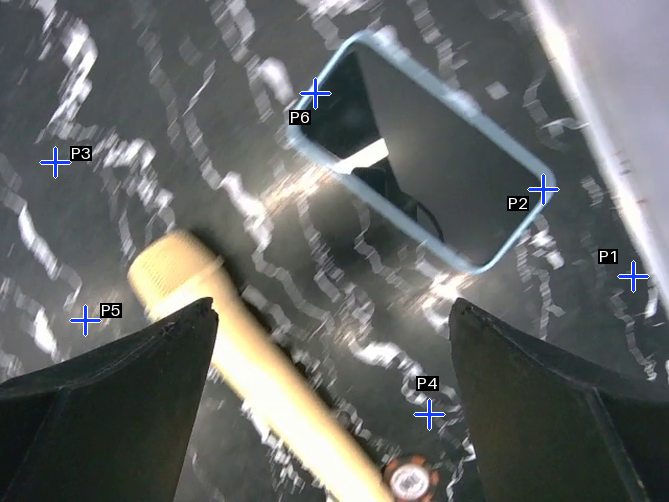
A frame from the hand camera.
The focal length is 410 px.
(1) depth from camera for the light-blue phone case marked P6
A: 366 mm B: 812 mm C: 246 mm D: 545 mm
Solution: C: 246 mm
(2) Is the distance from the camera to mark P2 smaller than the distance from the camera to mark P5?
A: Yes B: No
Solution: A: Yes
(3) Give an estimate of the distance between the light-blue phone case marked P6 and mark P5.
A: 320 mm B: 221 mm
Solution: B: 221 mm
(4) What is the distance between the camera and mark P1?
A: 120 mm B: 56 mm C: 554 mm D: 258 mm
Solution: D: 258 mm
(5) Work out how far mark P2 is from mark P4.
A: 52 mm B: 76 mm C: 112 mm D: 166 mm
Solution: D: 166 mm
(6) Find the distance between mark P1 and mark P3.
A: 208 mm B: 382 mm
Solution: B: 382 mm
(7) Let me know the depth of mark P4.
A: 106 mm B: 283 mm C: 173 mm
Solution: B: 283 mm
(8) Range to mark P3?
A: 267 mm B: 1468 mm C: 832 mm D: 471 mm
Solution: A: 267 mm
